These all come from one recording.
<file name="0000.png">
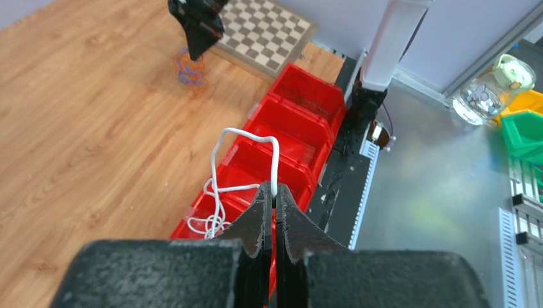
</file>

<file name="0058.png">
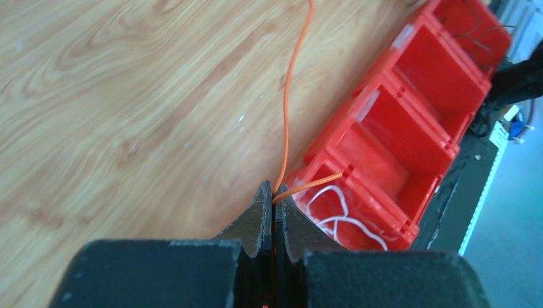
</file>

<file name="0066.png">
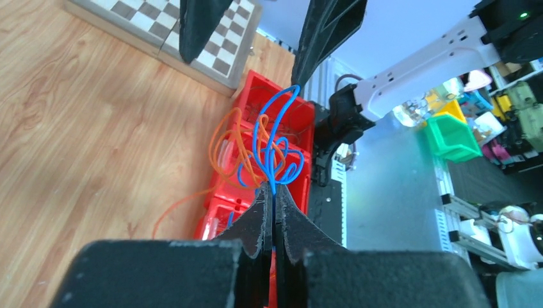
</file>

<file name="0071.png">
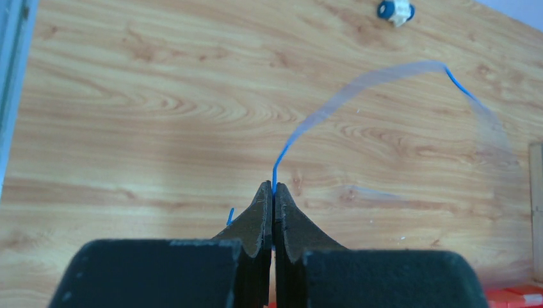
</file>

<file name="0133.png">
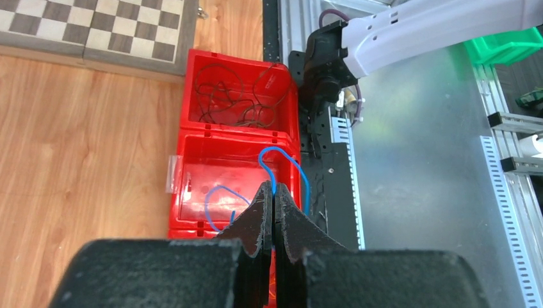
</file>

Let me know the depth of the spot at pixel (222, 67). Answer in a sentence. The camera is 40.4cm from the spot at pixel (222, 67).
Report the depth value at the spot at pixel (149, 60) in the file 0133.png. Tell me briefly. Depth: 41.2cm.
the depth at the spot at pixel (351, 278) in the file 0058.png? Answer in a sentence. It's 3.1cm away.
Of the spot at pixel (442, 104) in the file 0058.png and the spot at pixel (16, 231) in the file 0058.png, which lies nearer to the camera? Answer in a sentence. I'd say the spot at pixel (16, 231) in the file 0058.png.
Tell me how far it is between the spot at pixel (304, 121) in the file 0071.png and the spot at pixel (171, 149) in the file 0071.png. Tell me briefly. roughly 18.6cm
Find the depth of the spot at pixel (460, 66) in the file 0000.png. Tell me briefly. About 79.4cm from the camera.
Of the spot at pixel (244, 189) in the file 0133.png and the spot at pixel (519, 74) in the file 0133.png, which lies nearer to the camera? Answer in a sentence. That would be the spot at pixel (244, 189) in the file 0133.png.
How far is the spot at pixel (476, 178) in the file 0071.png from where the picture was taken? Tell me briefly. Maybe 52.9cm.
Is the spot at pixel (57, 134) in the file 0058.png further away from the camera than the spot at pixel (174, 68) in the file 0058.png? no
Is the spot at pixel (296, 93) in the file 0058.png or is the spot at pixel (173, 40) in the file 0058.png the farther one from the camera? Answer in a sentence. The more distant is the spot at pixel (296, 93) in the file 0058.png.
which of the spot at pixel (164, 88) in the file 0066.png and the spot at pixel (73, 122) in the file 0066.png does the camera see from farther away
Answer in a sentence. That would be the spot at pixel (164, 88) in the file 0066.png.
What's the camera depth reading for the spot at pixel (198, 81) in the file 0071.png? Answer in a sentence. It's 35.4cm away.
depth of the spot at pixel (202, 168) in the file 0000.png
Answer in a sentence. I'd estimate 55.1cm.
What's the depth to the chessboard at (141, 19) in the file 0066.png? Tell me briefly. Close to 45.9cm.
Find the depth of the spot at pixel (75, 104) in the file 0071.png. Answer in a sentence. The depth is 30.2cm.
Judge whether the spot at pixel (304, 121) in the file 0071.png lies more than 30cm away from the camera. yes
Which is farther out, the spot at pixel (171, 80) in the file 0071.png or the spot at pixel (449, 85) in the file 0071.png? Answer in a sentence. The spot at pixel (449, 85) in the file 0071.png is further.
